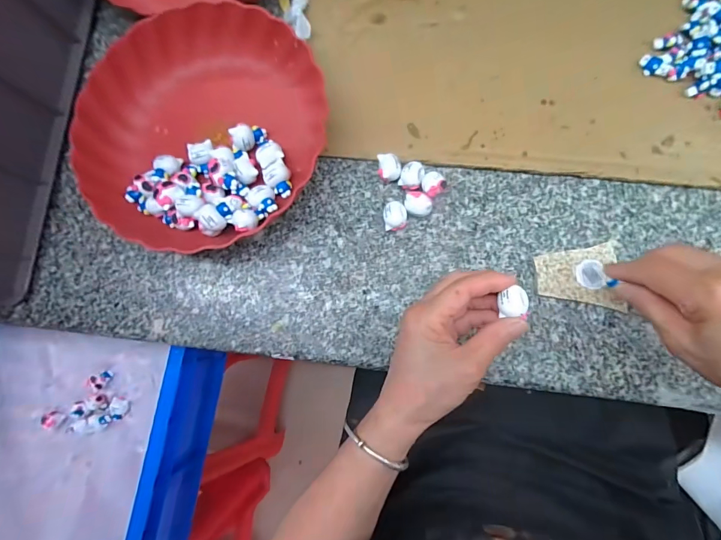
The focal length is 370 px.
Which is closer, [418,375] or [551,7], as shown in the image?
[418,375]

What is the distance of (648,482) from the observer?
365 millimetres

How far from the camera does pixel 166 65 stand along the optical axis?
15.23 inches

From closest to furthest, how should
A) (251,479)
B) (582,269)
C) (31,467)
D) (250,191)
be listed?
(582,269)
(250,191)
(31,467)
(251,479)

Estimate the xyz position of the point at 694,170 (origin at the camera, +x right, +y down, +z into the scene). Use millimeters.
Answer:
(307, -92, 328)

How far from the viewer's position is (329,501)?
278 millimetres

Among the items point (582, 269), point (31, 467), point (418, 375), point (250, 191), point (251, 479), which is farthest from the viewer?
point (251, 479)

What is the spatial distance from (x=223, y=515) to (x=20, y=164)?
0.810 m

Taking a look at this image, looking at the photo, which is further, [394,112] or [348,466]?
[394,112]

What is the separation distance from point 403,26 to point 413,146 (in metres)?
0.139

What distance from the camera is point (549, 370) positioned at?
319mm

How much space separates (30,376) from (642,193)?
2.763 feet

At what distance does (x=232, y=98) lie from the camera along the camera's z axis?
398 millimetres

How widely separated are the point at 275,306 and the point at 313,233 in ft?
0.262

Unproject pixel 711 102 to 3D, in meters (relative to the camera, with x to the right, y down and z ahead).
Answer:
(0.330, -0.157, 0.334)

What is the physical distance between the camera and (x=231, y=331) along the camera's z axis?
0.358 m

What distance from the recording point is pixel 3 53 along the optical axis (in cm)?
34.4

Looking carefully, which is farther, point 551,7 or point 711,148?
point 551,7

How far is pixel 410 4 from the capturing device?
39.2 centimetres

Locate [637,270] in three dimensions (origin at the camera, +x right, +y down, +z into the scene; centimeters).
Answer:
(20.5, 0.0, 26.6)

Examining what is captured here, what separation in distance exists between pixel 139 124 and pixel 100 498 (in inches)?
20.90

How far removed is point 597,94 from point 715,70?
96mm

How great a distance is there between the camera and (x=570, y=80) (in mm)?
357
